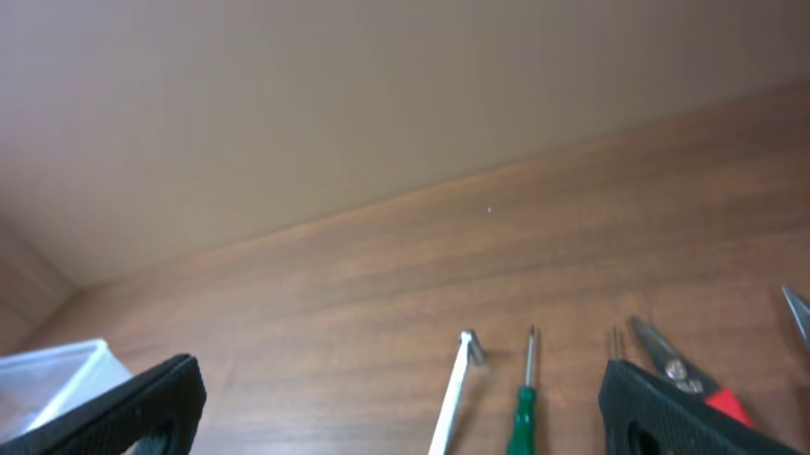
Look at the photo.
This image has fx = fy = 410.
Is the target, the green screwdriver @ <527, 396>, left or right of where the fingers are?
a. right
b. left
a.
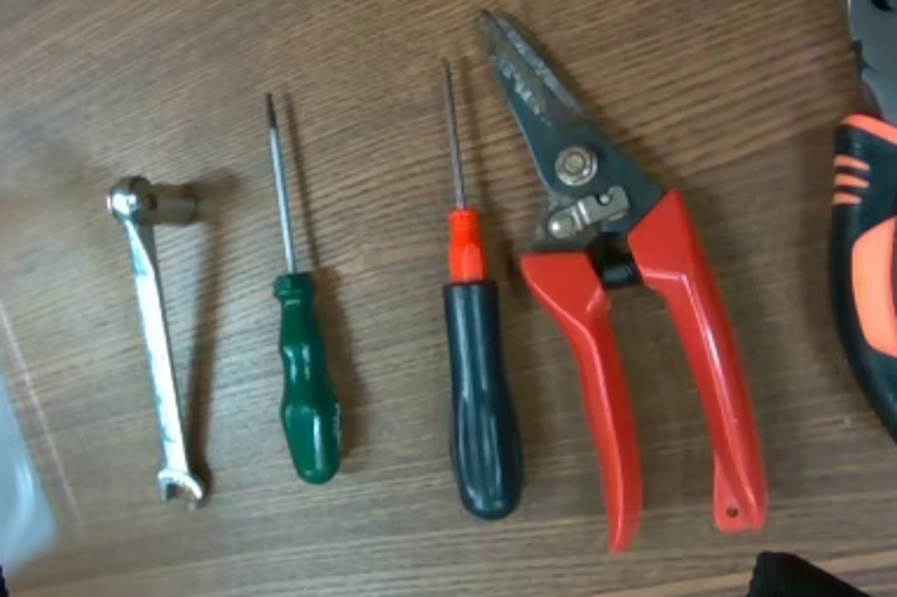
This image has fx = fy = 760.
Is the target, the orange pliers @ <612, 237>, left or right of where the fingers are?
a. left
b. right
b.
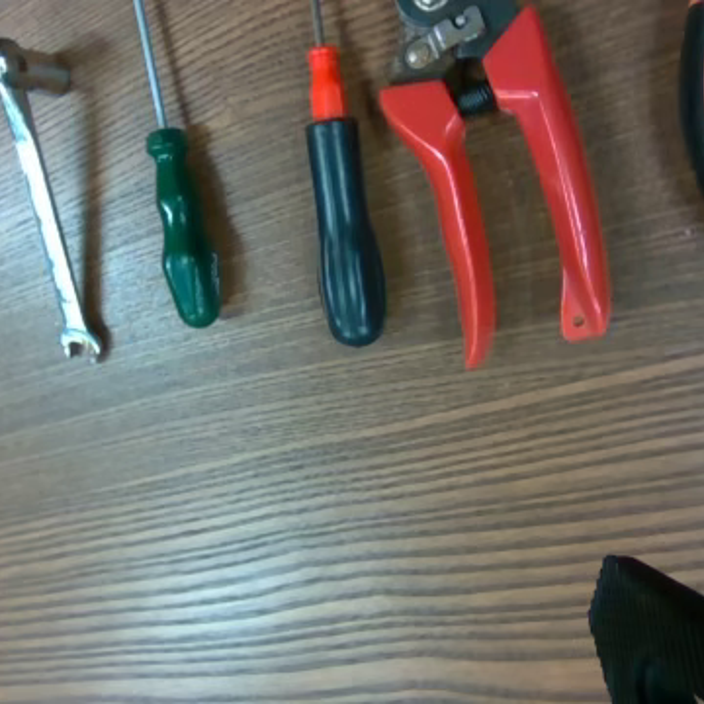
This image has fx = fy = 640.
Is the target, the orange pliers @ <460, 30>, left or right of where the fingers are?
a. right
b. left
a.
